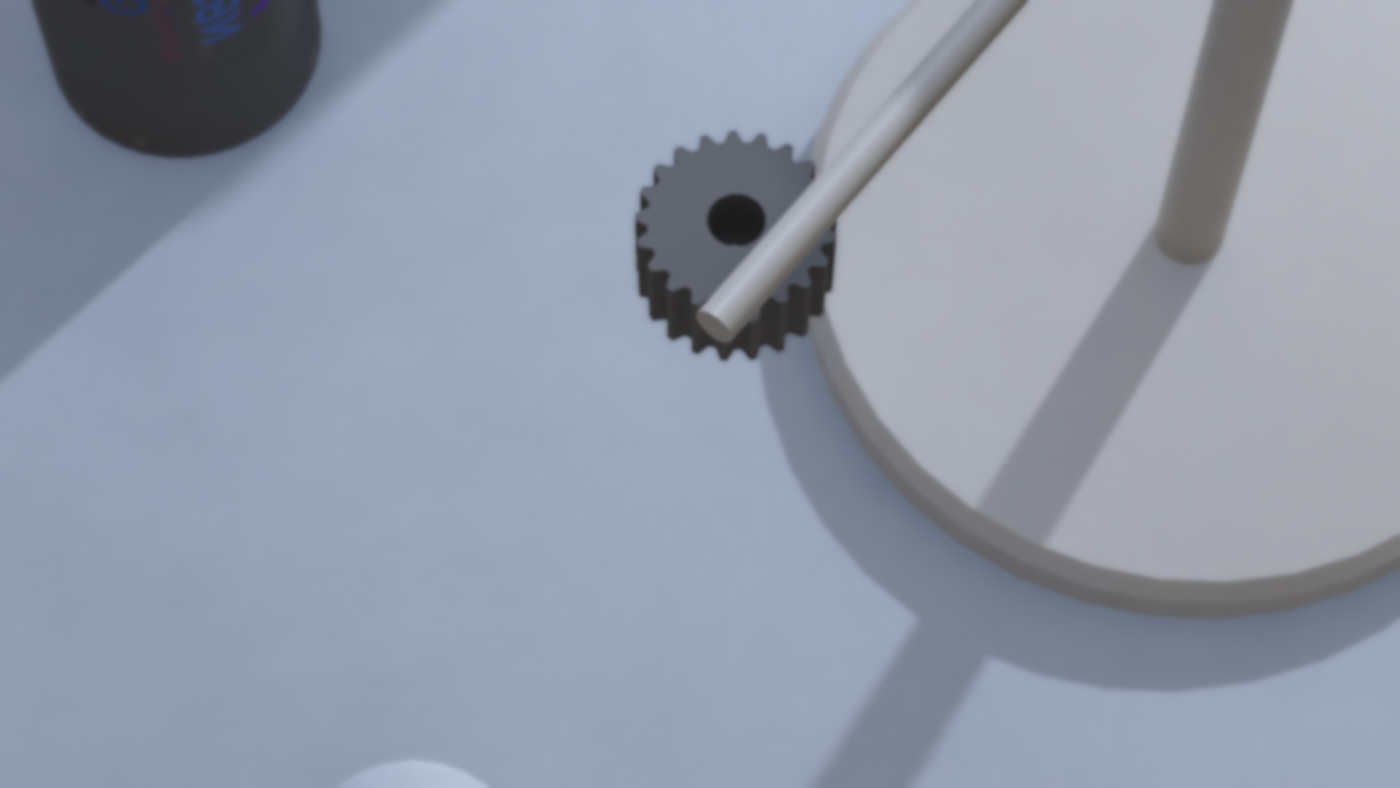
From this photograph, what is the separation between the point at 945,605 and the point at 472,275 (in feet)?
0.365

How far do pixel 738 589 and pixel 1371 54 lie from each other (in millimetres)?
162

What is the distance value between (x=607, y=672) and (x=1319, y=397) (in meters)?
0.141

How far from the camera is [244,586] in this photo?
0.686m

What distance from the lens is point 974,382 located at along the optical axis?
0.688 m

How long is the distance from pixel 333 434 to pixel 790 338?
0.290 ft

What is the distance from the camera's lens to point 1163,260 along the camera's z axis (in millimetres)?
699

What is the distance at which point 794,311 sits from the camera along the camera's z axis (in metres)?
0.479

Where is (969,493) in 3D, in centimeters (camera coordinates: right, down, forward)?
(4.9, 1.8, 67.9)

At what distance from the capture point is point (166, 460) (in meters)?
0.696

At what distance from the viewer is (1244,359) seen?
0.690m

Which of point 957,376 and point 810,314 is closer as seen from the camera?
point 810,314

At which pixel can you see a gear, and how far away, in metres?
[706, 231], 0.475 metres

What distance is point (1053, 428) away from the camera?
2.245ft

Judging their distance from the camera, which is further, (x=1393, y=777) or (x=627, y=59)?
(x=627, y=59)

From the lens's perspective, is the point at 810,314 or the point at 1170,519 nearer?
the point at 810,314

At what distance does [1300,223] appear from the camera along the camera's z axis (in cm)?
70.2

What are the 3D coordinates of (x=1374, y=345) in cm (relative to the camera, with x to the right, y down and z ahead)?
(12.5, -0.9, 69.1)
